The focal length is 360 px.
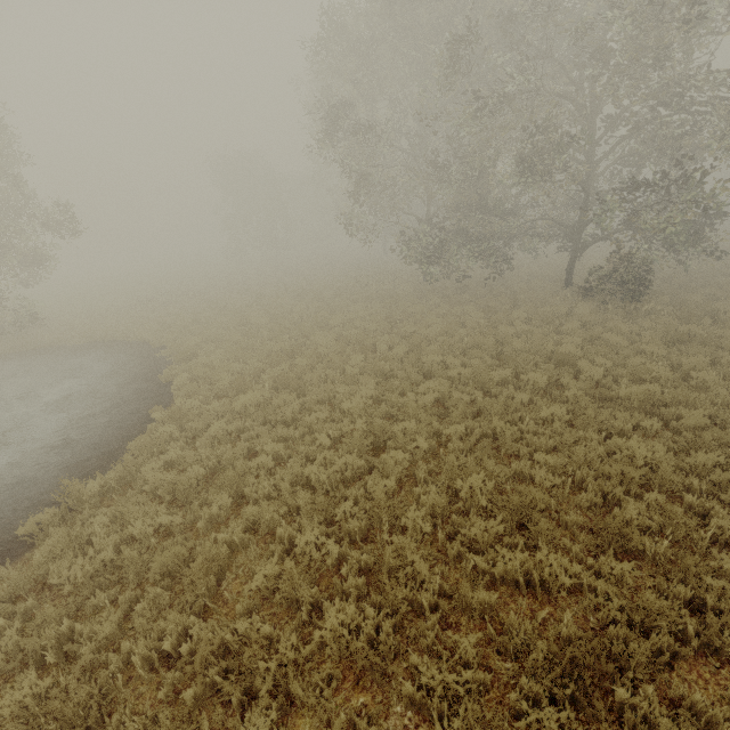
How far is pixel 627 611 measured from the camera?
4320mm

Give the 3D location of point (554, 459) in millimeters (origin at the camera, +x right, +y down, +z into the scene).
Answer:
(3490, 1729, 6707)

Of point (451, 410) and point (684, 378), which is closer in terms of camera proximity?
point (451, 410)

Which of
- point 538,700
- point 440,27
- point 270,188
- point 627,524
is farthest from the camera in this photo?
point 270,188

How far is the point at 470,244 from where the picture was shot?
20.2 metres

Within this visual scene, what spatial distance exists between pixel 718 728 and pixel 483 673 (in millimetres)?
2112

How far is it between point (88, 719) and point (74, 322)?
872 inches

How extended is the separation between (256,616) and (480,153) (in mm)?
19826

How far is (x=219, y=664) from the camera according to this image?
4.06 metres

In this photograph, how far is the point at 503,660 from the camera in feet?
13.7

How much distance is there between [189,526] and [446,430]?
526cm

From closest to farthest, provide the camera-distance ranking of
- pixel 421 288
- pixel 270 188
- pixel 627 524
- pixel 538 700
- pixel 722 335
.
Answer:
pixel 538 700, pixel 627 524, pixel 722 335, pixel 421 288, pixel 270 188

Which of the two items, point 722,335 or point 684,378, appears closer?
point 684,378

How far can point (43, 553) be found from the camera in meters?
5.65

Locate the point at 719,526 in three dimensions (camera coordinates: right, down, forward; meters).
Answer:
(5.15, 2.35, 5.31)

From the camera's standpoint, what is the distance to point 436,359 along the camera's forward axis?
11.4 m

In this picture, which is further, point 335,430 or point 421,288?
point 421,288

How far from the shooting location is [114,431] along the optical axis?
984cm

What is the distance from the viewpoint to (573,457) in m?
6.75
